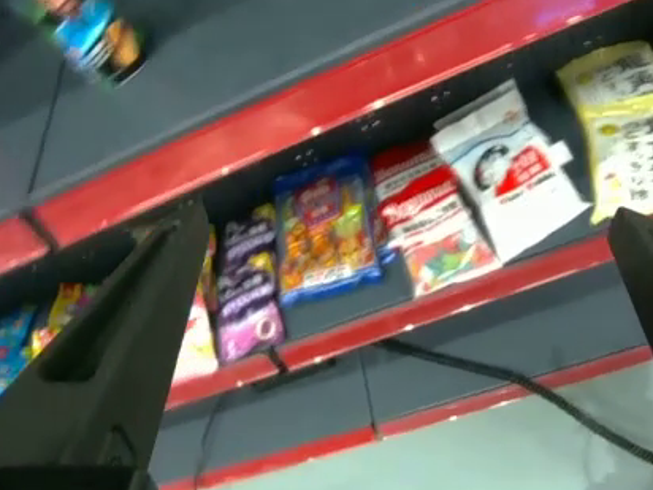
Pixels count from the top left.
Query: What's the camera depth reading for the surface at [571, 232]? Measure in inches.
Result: Depth: 26.2 inches.
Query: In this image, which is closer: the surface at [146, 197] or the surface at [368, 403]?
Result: It looks like the surface at [146, 197] is nearer.
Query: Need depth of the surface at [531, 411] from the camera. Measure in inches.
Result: Depth: 41.0 inches.
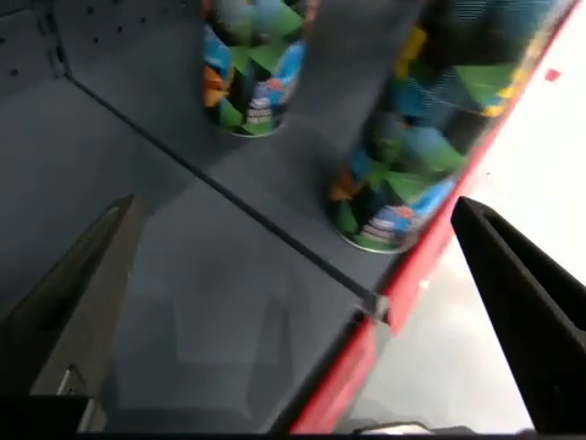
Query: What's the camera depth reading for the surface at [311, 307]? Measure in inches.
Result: Depth: 9.0 inches.
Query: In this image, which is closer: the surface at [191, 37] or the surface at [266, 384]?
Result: It looks like the surface at [266, 384] is nearer.
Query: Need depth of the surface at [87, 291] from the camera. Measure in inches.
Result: Depth: 3.3 inches.
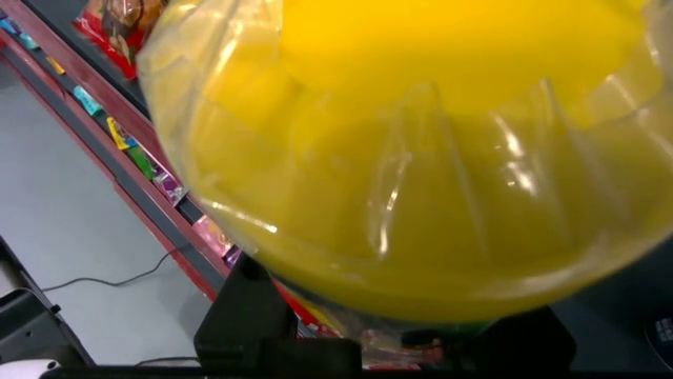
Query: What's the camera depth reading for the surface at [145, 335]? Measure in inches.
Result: Depth: 43.9 inches.
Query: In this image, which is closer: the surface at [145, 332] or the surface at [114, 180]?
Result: It looks like the surface at [145, 332] is nearer.
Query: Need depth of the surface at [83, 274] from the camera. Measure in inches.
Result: Depth: 47.5 inches.
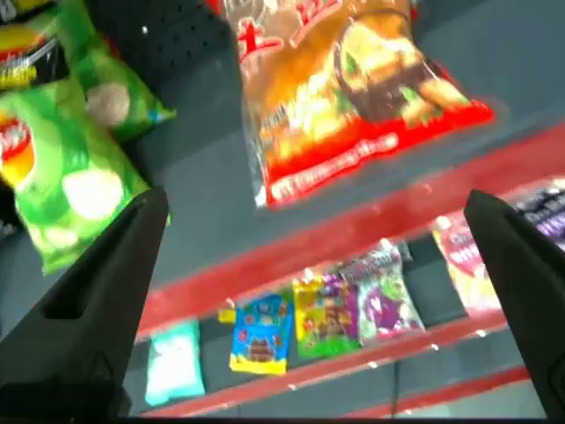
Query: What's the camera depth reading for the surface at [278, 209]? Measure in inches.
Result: Depth: 12.3 inches.
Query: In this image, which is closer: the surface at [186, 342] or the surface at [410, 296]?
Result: It looks like the surface at [410, 296] is nearer.
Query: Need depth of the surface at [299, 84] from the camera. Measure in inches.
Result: Depth: 11.1 inches.
